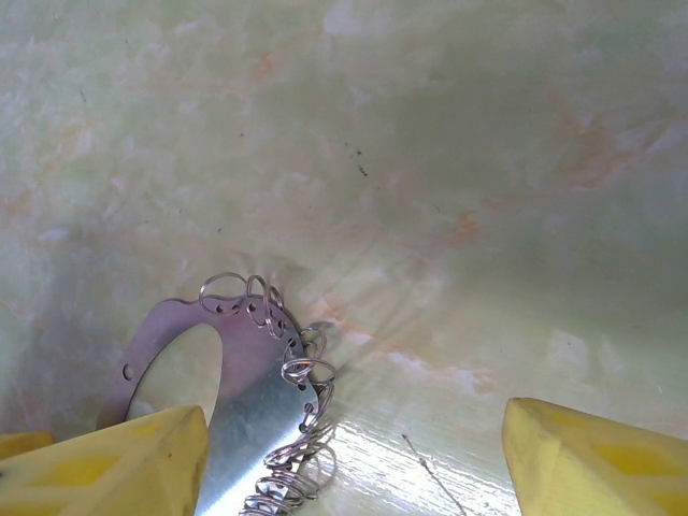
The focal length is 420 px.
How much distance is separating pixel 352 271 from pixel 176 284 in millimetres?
100

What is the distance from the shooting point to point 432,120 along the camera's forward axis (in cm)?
16.6

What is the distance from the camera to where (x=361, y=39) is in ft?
0.59

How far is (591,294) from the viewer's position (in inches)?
5.62

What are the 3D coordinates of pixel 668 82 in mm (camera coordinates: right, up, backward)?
(104, 57, -135)

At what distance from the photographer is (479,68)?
15.9 cm

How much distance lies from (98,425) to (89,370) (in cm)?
3.2

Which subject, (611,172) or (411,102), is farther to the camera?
(411,102)

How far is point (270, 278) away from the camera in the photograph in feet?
0.64

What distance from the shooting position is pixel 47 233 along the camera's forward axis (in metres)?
0.26

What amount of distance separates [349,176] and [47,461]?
14.0 cm

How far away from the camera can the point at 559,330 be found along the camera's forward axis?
0.15m

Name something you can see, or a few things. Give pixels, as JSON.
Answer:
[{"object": "keyring", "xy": [253, 419]}]

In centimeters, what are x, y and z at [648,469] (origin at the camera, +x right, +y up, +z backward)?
(5.0, -3.5, -6.8)

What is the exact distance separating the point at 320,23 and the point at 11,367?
29.1 cm

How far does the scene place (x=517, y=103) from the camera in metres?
0.15

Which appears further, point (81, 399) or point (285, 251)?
point (81, 399)

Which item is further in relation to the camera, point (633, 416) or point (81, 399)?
point (81, 399)
